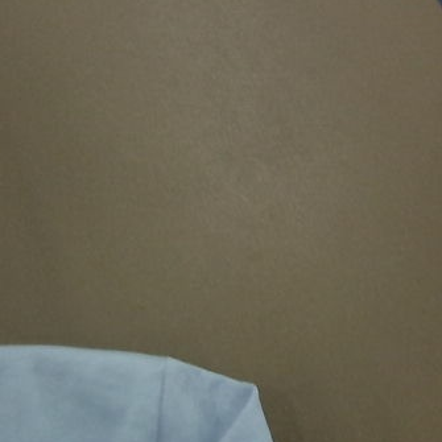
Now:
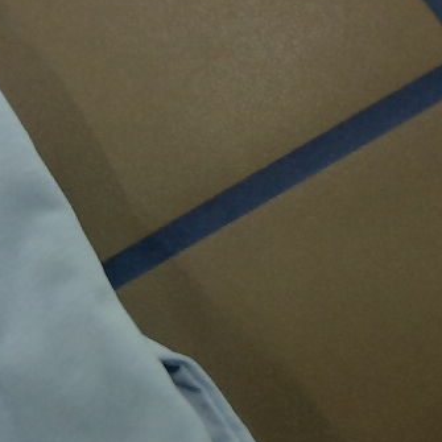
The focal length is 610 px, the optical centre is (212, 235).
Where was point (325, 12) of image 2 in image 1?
out of view
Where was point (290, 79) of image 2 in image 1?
out of view
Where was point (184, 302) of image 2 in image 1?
out of view
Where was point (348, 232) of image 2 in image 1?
out of view
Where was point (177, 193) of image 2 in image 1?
out of view
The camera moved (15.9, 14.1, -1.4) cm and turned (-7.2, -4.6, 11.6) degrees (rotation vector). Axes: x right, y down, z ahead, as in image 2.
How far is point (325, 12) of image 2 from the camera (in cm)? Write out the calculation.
In image 1: out of view, so can't triangulate
Estimated depth ~ 19.6 cm
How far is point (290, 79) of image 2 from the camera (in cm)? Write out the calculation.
In image 1: out of view, so can't triangulate
Estimated depth ~ 19.3 cm
